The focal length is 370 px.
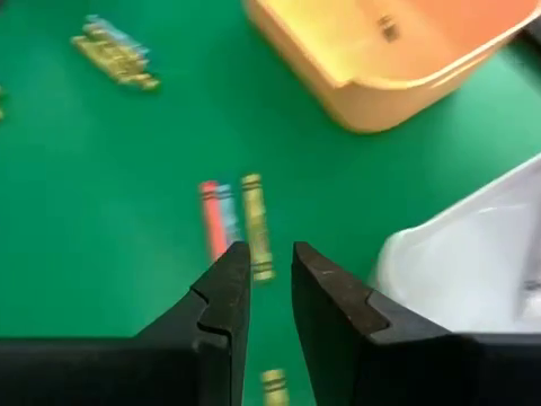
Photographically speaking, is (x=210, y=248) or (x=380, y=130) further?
(x=380, y=130)

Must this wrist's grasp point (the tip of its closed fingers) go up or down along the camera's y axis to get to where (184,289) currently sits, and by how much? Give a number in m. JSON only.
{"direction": "down", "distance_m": 0.042}

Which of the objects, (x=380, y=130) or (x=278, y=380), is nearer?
(x=278, y=380)

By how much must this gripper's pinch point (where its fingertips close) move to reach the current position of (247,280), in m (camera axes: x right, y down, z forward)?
(-0.007, -0.001, -0.027)

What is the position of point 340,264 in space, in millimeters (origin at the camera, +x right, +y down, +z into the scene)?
(48, 42, 259)

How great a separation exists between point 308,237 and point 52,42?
0.992 ft

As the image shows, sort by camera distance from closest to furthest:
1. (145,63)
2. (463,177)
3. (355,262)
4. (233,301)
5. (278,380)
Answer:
(233,301) → (278,380) → (355,262) → (463,177) → (145,63)

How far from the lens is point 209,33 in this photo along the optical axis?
13.11 inches

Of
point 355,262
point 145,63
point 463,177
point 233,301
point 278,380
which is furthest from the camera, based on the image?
point 145,63

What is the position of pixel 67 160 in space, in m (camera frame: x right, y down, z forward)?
(-0.167, -0.035, 0.289)

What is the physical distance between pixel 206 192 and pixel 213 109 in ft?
0.251

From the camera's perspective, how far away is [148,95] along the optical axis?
0.311 m

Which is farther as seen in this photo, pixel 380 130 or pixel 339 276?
pixel 380 130

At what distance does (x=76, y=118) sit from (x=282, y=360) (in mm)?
255

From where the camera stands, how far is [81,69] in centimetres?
32.2

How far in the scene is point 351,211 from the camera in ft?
0.893

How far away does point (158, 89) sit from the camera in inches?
12.29

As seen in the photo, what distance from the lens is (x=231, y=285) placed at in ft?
0.252

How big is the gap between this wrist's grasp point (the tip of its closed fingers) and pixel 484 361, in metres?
0.074

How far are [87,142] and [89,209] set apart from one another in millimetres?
60

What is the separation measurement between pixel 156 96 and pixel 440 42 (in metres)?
0.242

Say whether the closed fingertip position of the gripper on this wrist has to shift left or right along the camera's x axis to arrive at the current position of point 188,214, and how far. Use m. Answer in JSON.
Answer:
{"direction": "left", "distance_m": 0.063}

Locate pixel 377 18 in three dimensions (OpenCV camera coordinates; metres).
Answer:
(0.092, -0.161, 0.328)

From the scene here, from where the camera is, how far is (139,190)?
0.280 meters

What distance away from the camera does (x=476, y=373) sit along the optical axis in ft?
0.131

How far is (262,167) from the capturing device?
0.285 meters

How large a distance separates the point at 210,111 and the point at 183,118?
23mm
